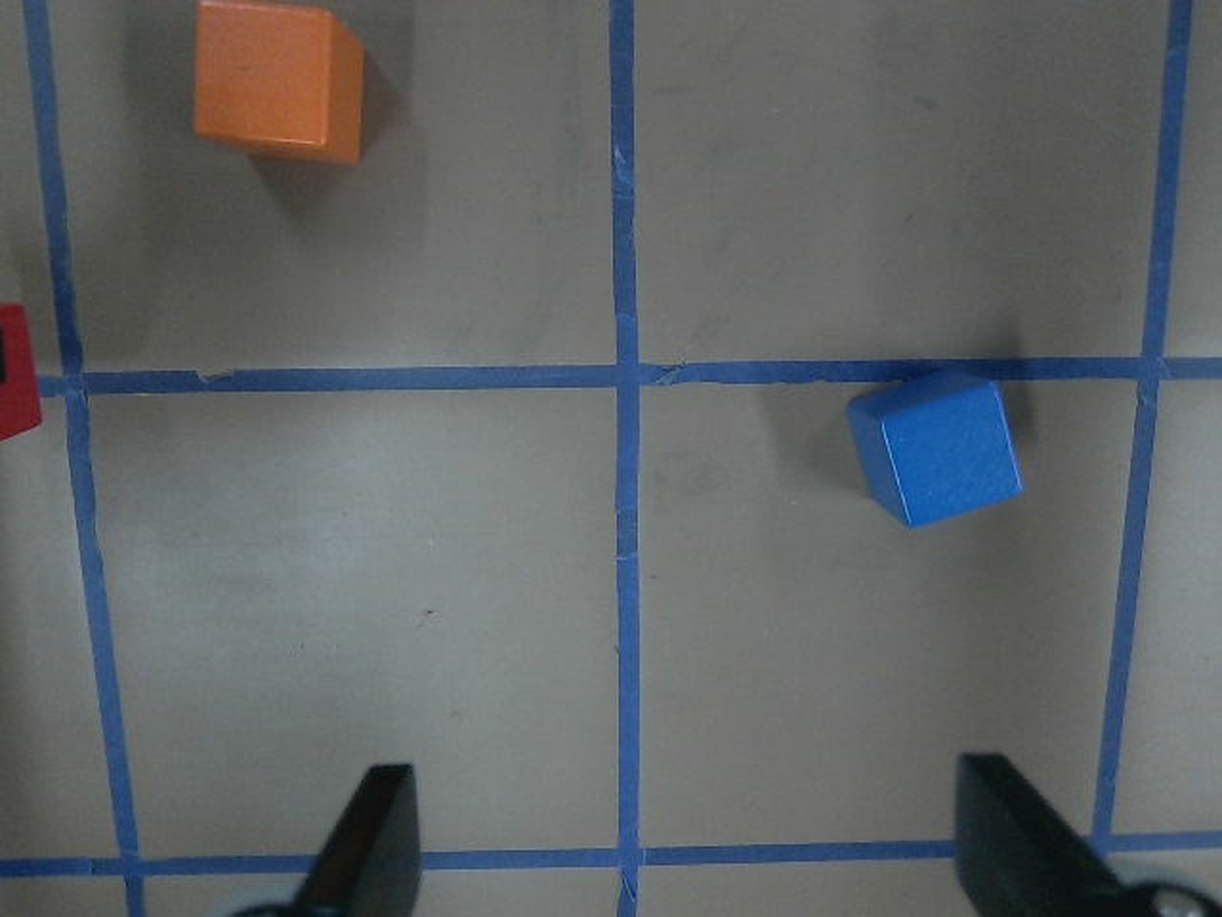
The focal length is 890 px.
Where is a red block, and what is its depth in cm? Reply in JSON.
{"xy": [20, 383], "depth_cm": 34.4}
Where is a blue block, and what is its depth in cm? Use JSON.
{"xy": [936, 447], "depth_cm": 35.2}
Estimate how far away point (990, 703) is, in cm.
42.8
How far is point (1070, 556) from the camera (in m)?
0.415
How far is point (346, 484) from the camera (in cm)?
40.2
